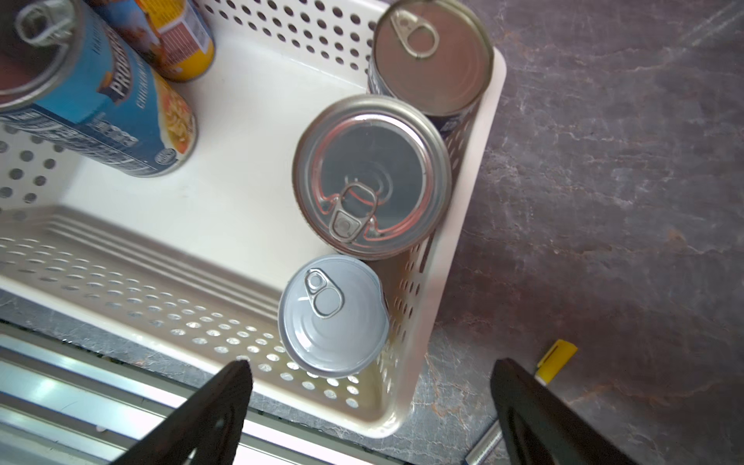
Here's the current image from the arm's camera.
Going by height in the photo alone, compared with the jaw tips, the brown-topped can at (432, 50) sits higher.
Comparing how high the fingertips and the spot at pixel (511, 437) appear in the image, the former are higher.
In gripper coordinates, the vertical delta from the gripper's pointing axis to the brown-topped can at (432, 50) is 106 mm up.
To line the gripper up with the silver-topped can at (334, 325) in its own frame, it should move 23 mm left and 45 mm down.
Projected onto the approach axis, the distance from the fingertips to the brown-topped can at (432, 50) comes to 121 mm.
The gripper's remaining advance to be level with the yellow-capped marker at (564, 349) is 103 mm.
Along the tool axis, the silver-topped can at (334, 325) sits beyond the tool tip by 67 mm.
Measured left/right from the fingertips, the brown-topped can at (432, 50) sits 37 mm right.
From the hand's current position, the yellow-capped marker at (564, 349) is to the right.
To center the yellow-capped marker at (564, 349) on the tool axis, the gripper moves 176 mm right and 108 mm down.
